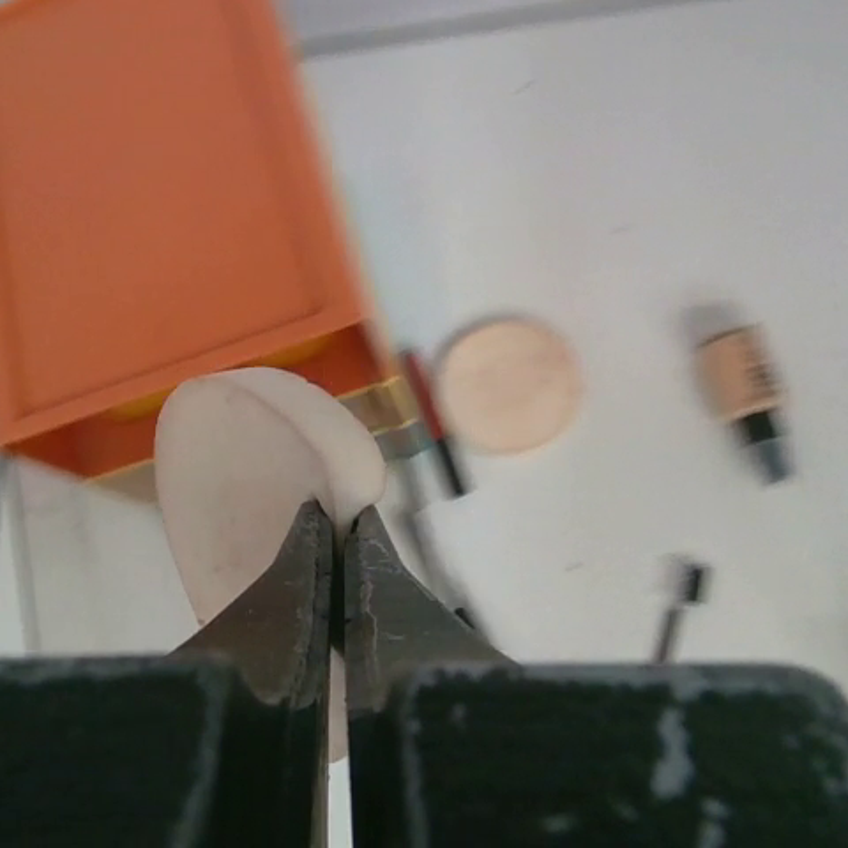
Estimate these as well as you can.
Width across the round compact near [509, 370], please. Give it in cm. No need to be exact. Just the number.

9

What distance separates the orange drawer box near [161, 251] from the camera? Give it in cm. No need to be exact. Just the number.

32

what depth is the round compact near [509, 370] at
Give it in cm. No need to be exact. Just the number.

49

